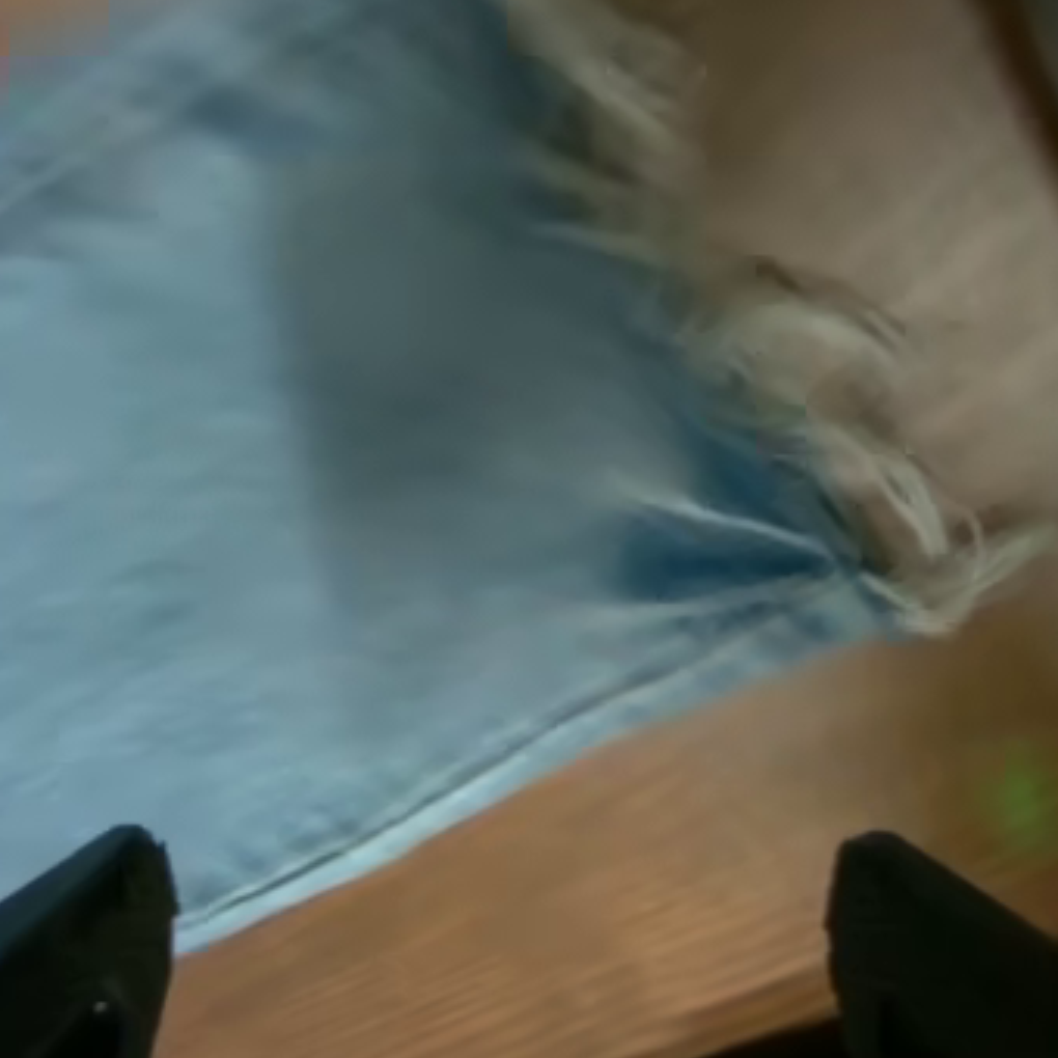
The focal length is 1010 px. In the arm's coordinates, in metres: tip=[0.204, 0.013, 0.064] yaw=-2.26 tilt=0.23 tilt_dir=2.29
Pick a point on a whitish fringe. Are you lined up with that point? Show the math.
Whitish fringe: pixel (819, 424)
Where the gripper would land: (519, 457)
Gap right in the picture ≈ 0.043 m
Gap up in the picture ≈ 0.008 m
Picture right, in the arm's axes = (cos(yaw), sin(yaw)) = (cos(-2.26), sin(-2.26)) = (-0.636, -0.772)
Picture up, in the arm's axes = (-sin(yaw), cos(yaw)) = (0.772, -0.636)
Move = gap right × picture right + gap up × picture up = 0.043 × (-0.636, -0.772) + 0.008 × (0.772, -0.636) = (-0.021, -0.038) m
New position = tip + move = (0.204, 0.013) + (-0.021, -0.038) = (0.183, -0.025) m
Distance to move = √((-0.021)² + (-0.038)²) = 0.043 m
Lined up (within 0.02 m)? 0.043 ≥ 0.02, so no
